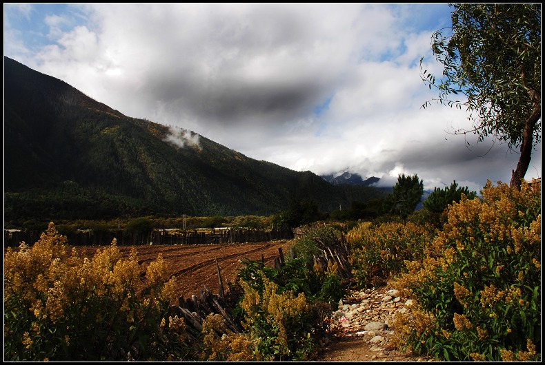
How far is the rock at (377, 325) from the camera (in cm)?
493.0
